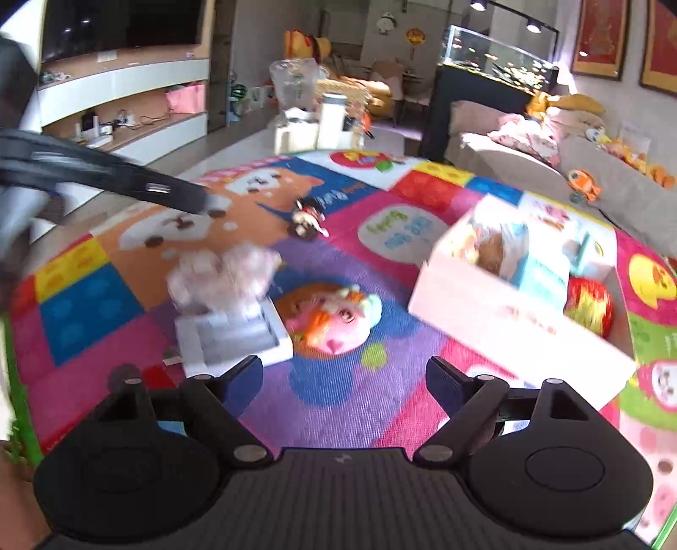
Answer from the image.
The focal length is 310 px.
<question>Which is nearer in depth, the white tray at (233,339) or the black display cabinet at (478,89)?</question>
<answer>Weighing the white tray at (233,339) against the black display cabinet at (478,89) for camera distance, the nearer is the white tray.</answer>
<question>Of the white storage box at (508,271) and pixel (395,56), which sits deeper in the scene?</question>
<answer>Between the white storage box at (508,271) and pixel (395,56), the object deeper in the scene is pixel (395,56).</answer>
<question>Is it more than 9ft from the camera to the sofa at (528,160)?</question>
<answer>No</answer>
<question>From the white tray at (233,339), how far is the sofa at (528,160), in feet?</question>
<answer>Straight-line distance, the white tray at (233,339) to the sofa at (528,160): 5.5ft.</answer>
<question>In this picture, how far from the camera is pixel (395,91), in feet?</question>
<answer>In camera coordinates, pixel (395,91) has a depth of 10.5ft.</answer>
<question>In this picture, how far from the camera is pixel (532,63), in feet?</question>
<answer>The z-distance from the camera to pixel (532,63) is 5.6ft.</answer>
